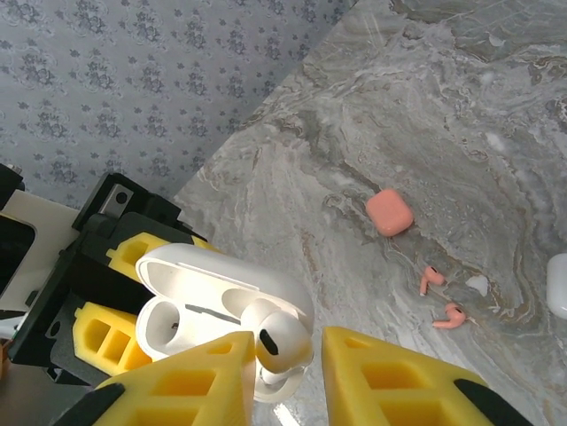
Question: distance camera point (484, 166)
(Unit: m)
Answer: 0.403 metres.

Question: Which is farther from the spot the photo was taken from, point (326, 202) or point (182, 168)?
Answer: Point (182, 168).

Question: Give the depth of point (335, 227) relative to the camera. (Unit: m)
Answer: 0.465 metres.

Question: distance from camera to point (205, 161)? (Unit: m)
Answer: 0.707 metres.

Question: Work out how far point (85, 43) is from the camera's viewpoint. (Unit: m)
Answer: 0.553 metres.

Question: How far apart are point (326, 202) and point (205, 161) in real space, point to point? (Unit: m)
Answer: 0.320 metres.

